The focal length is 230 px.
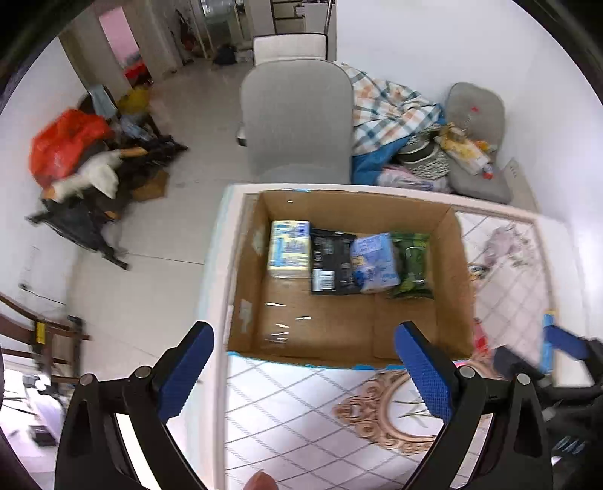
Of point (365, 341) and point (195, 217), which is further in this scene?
point (195, 217)

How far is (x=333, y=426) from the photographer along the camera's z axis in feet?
0.988

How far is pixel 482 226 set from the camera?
42.0cm

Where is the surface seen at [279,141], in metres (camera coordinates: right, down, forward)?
(-0.086, -0.414, 0.757)

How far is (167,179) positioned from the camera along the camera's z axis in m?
1.471

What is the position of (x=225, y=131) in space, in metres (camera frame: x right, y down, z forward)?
(-0.642, -1.039, 1.650)

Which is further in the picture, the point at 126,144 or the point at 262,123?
the point at 126,144

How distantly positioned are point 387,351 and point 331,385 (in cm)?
10.6

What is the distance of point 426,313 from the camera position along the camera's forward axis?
1.157 ft

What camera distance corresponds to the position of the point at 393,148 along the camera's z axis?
80.3 centimetres

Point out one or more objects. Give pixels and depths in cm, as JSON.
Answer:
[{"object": "light blue pack", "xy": [374, 261], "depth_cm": 37.2}, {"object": "yellow pack", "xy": [289, 248], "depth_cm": 36.6}, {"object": "black pack", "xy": [332, 259], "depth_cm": 38.5}, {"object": "green pack", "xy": [411, 259], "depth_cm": 34.2}, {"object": "open cardboard box", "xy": [448, 264], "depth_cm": 33.1}]

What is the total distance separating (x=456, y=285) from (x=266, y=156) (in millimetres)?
763

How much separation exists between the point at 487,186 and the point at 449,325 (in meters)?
0.920

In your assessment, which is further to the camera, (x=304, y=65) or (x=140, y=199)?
(x=140, y=199)

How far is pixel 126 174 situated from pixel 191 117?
3.406 feet

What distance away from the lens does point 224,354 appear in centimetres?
35.8

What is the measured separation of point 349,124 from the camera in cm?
67.7

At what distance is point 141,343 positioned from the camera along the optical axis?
1035 millimetres
